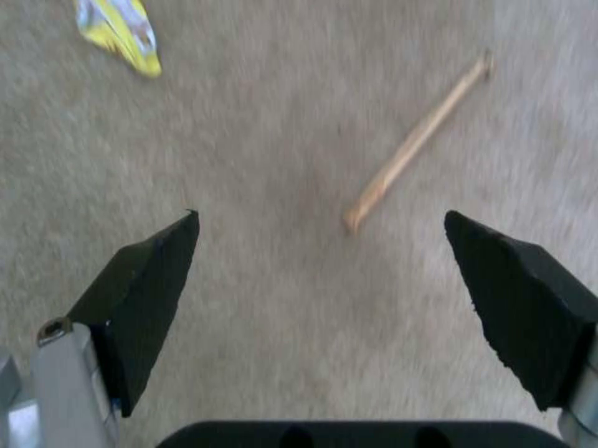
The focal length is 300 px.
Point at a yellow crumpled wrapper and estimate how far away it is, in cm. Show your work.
Pixel: (122, 30)
Endpoints: (85, 38), (156, 38)
Apparent size = 156 - 85 = 71 px
Actual size ~ 7.5 cm
Distance from the camera = focal length * actual size / apparent size = 300 * 7.5 / 71 = 31.7 cm
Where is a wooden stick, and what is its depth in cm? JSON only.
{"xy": [415, 142], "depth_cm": 37.2}
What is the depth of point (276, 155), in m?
0.36
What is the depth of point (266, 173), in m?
0.35
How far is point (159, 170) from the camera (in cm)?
34.6
